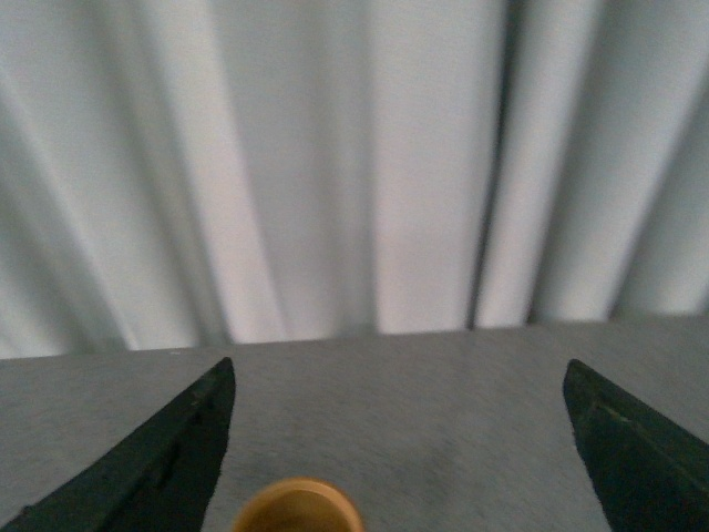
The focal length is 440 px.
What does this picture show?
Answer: Two dark gripper fingers reach in from the lower corners over a grey surface, with a round orange object at the bottom edge and pale, pleated curtains behind.
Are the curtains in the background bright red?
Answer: No, the curtains are a pale whitish grey, not red.
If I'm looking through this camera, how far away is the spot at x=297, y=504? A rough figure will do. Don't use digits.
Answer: Twenty-eight centimetres
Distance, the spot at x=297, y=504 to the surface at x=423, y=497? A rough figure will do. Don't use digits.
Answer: Sixteen centimetres
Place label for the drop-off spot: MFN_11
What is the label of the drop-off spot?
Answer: The drop-off spot's label is MFN_11.
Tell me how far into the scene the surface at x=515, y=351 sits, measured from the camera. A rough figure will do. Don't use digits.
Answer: Fifty-four centimetres
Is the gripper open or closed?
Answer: The gripper is open, with its two dark fingers spread wide apart.
